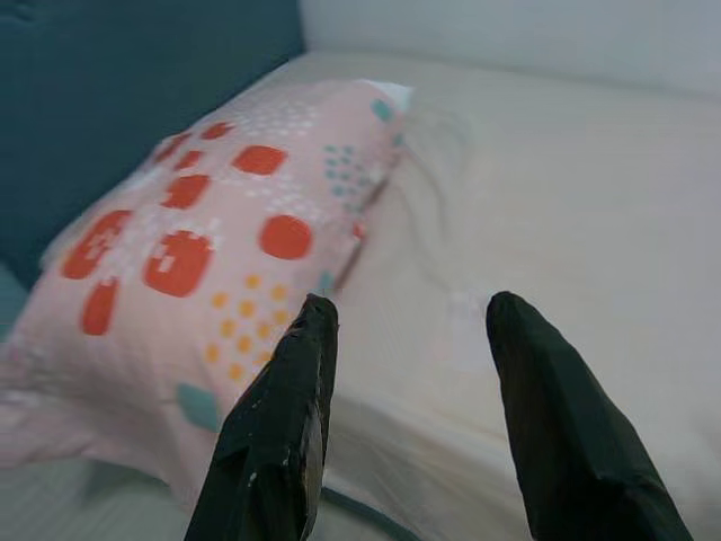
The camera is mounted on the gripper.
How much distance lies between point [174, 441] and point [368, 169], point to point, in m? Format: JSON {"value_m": 0.401}
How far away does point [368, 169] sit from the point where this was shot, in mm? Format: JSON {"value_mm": 629}
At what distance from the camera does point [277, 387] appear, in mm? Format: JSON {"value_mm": 72}
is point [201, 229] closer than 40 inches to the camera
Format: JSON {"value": true}
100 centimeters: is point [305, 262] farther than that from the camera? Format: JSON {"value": false}
